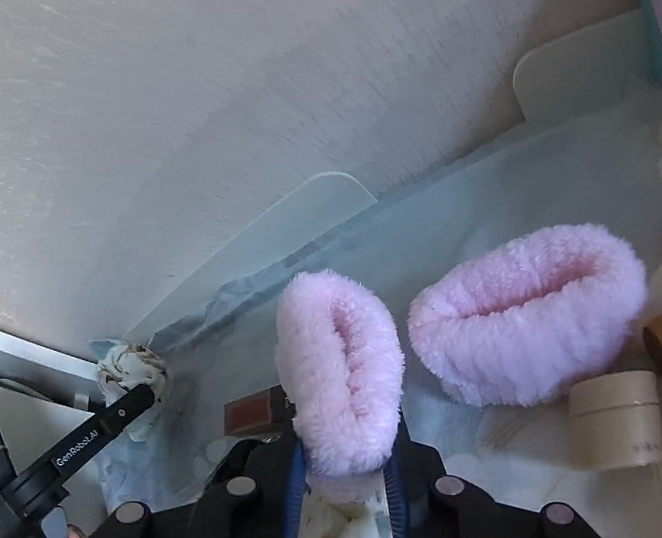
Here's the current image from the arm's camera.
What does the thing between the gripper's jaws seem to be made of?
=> It seems to be made of soft, fluffy fabric.
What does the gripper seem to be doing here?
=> Picking up a fluffy item
please estimate depth for the spot at (307, 413)
[mm] Answer in JSON.
=> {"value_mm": 91}
Which of the two, the spot at (275, 30) or the spot at (341, 369), is further from the camera? Answer in JSON.
=> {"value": "spot at (275, 30)"}
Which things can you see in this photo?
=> There are two fluffy pink items, a beige round object, a reddish-brown block, a crumpled whitish bundle and a black gripper.
the depth at the spot at (227, 257)? [mm] Answer in JSON.
=> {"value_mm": 204}
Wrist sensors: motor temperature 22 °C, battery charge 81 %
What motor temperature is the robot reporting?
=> 22 °C
